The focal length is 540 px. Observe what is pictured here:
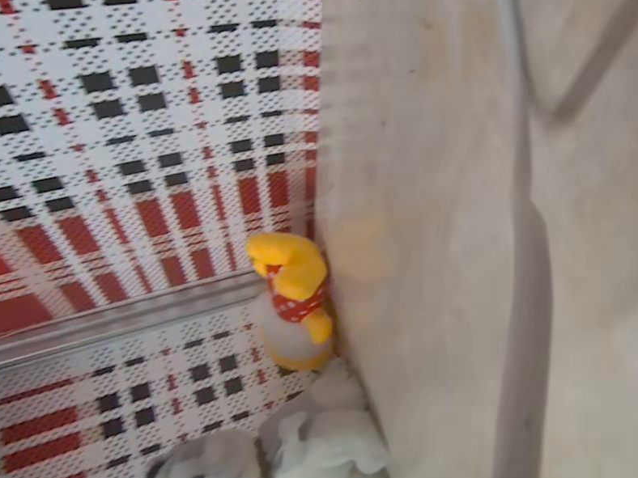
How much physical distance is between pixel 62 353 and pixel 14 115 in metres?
0.374

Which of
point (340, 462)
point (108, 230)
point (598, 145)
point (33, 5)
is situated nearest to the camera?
point (598, 145)

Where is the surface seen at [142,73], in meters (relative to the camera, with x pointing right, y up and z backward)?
(-0.141, 0.135, -0.550)

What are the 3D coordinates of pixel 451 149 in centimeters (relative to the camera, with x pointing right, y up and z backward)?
(6.6, 4.2, -26.6)

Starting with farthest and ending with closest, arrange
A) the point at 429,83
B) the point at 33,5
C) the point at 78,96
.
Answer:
the point at 78,96 → the point at 33,5 → the point at 429,83

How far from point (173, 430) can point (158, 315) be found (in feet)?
0.471

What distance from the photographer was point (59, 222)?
679 millimetres

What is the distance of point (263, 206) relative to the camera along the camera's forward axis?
753 mm

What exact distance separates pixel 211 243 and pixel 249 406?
21.2 cm

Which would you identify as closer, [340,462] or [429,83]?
[429,83]

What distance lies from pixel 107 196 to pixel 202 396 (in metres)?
0.288

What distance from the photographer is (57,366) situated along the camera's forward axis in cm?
83.3

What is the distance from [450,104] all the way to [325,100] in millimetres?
265

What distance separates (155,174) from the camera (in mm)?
655

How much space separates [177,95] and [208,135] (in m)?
0.062

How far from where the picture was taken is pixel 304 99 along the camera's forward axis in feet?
2.030

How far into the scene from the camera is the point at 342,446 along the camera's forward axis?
594 millimetres

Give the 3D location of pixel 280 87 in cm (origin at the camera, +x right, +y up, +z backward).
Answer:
(-3.2, 14.4, -59.8)

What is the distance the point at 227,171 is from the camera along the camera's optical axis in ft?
2.240

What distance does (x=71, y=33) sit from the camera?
0.504m

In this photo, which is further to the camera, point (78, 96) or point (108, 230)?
point (108, 230)

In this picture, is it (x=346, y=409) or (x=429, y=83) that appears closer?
(x=429, y=83)

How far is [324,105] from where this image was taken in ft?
1.712
